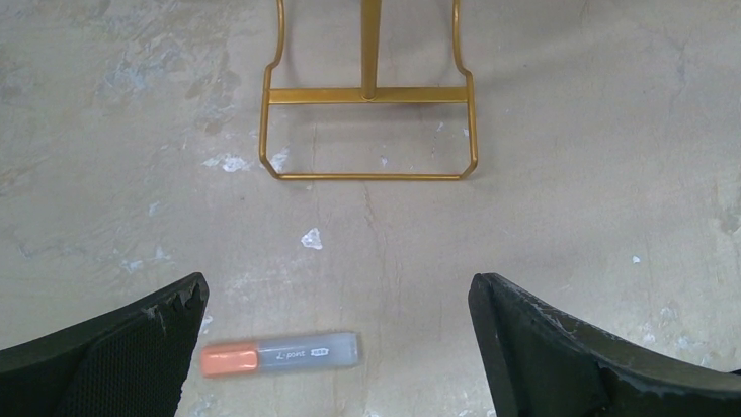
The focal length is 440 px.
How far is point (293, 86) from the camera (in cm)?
36.5
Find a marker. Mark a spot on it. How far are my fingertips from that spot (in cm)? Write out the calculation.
Where the fingertips would meet: pixel (346, 282), depth ≈ 14.8 cm
Marker: pixel (326, 350), depth ≈ 31.9 cm
Ahead = object depth − fingertip depth = 31.9 − 14.8 = 17.1 cm
Right of the fingertips ≈ -2.4 cm
Down from the fingertips ≈ 7.9 cm
Total distance = √(ahead² + right² + down²) = √(17.1² + (-2.4)² + 7.9²) = 19.0 cm
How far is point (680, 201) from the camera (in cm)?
34.1
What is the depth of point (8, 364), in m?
0.072
